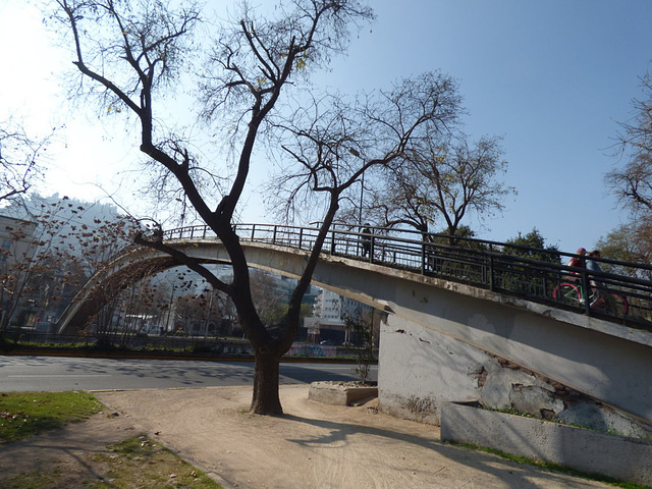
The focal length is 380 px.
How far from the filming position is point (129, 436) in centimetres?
675

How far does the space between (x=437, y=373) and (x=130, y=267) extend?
54.2 feet

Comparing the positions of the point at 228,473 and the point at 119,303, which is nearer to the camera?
the point at 228,473

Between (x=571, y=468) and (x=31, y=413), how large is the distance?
10.00 metres

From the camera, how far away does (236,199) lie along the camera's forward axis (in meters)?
10.6

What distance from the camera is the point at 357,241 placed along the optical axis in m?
12.4

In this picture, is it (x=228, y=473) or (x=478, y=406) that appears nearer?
(x=228, y=473)

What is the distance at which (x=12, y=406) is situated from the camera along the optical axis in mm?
8000

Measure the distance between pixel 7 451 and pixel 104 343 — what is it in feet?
71.4

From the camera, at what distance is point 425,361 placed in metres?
10.6

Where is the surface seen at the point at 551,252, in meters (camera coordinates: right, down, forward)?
(4.54, 0.15, 7.67)

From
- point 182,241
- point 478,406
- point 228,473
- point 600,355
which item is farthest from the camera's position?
point 182,241

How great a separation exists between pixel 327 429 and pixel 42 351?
72.1 feet

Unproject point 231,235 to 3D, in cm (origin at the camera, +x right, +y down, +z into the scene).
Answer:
(-256, -24, 1037)

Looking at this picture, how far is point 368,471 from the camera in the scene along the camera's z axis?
5.79 m

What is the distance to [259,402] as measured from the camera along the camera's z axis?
959 centimetres

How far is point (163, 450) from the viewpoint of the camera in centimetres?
605

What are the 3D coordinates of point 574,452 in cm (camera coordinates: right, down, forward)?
(409, 343, 628)

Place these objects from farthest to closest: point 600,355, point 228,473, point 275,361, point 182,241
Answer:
1. point 182,241
2. point 275,361
3. point 600,355
4. point 228,473

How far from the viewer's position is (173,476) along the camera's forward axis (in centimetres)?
499

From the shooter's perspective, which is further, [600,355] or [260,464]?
[600,355]

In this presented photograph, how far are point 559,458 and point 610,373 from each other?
1.77m

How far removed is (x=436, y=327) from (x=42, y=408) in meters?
9.11
